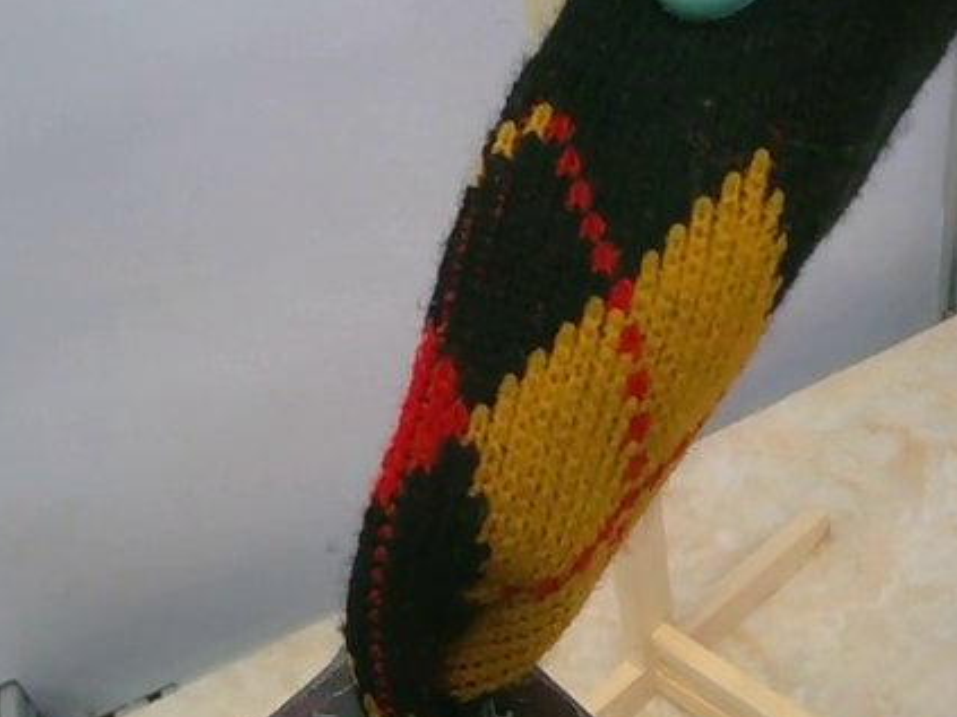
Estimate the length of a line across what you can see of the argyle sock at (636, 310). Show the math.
Physical size ≈ 2.6 cm
Edge pixels: (462, 200), (737, 374)
Apparent size = √((737 − 462)² + (374 − 200)²) = 325 px
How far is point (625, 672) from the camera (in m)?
0.48
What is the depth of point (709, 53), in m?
0.07
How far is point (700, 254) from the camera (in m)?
0.07
